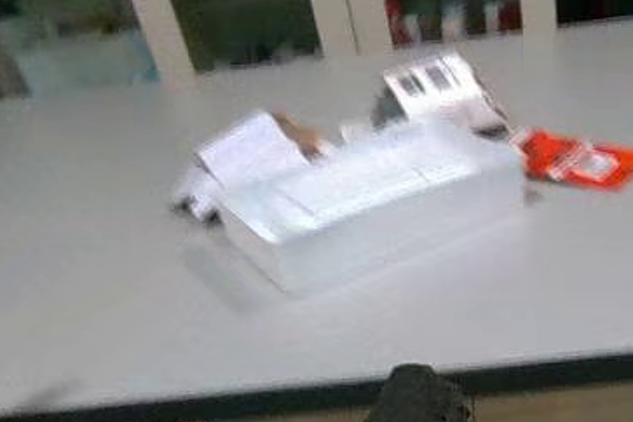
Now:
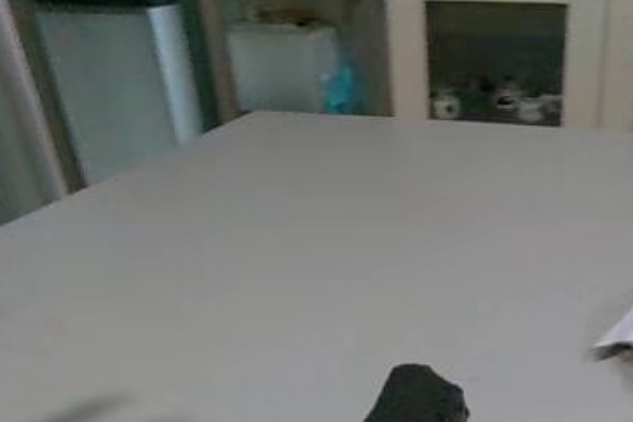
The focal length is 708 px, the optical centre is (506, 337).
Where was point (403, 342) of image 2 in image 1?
[16, 235]
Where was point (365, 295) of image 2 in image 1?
[3, 212]
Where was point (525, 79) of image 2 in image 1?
[296, 37]
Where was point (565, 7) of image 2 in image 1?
out of view
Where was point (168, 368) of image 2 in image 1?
out of view
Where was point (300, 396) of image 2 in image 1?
out of view
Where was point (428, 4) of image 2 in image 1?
out of view
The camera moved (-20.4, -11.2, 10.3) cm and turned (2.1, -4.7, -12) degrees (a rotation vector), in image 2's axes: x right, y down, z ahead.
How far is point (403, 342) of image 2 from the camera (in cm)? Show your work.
Same point in image 1: (16, 235)
Lens distortion: small
With the camera's turn undone = (16, 235) rotated by (-2.1, 4.7, 12) degrees = (127, 177)
Parallax in x = 127 - 403 = -276 px
Pixels from centre = 127 - 506 = -379 px
Depth = (focal length × move right - pixels from centre × move ahead) / parallax = (708 × (-20.4) - (-379) × 10.3) / (-276) = (-14443.2 - (-3903.7)) / (-276) = -10539.5 / (-276) = 38.2 cm
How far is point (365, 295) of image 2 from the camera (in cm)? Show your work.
Same point in image 1: (3, 212)
Lens distortion: small
With the camera's turn undone = (3, 212) rotated by (-2.1, 4.7, 12) degrees = (120, 154)
Parallax in x = 120 - 365 = -245 px
Pixels from centre = 120 - 506 = -386 px
Depth = (focal length × move right - pixels from centre × move ahead) / parallax = (708 × (-20.4) - (-386) × 10.3) / (-245) = (-14443.2 - (-3975.8)) / (-245) = -10467.4 / (-245) = 42.7 cm
